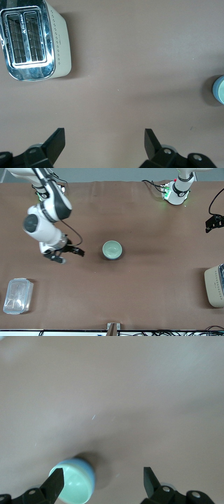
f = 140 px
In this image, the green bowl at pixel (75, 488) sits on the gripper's left.
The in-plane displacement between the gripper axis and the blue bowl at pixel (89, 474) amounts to five centimetres to the left and twelve centimetres down.
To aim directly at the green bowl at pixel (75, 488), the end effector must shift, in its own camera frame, down.
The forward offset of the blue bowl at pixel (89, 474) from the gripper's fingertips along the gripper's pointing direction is twenty centimetres.
